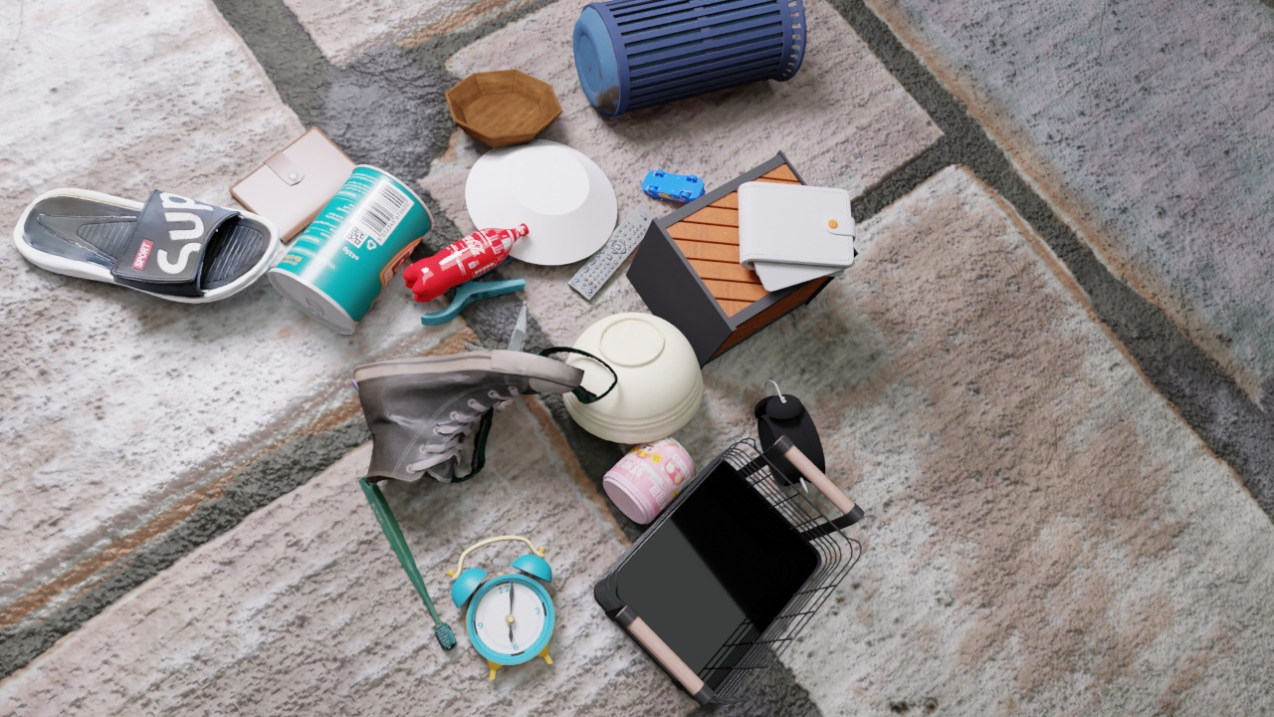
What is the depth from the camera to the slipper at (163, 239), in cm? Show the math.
Edge pixels: (23, 210), (267, 269)
Actual size parallel to the image plane ≈ 24.6 cm
Apparent size = sqrt((267 - 23)^2 + (269 - 210)^2) = 251 px
Focal length ≈ 910 px
Depth = focal length * actual size / apparent size = 910 * 24.6 / 251 = 89.2 cm
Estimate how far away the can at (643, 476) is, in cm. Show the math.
Edge pixels: (680, 443), (617, 508)
Actual size parallel to the image plane ≈ 9.3 cm
Apparent size = sqrt((680 - 617)^2 + (508 - 443)^2) = 91 px
Depth = focal length * actual size / apparent size = 910 * 9.3 / 91 = 93.0 cm
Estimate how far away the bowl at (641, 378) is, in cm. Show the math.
Edge pixels: (562, 395), (703, 394)
Actual size parallel to the image plane ≈ 14.5 cm
Apparent size = sqrt((703 - 562)^2 + (395 - 394)^2) = 141 px
Depth = focal length * actual size / apparent size = 910 * 14.5 / 141 = 93.6 cm
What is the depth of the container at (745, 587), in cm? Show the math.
Edge pixels: (824, 472), (652, 657)
Actual size parallel to the image plane ≈ 24.7 cm
Apparent size = sqrt((824 - 652)^2 + (657 - 472)^2) = 253 px
Depth = focal length * actual size / apparent size = 910 * 24.7 / 253 = 88.8 cm
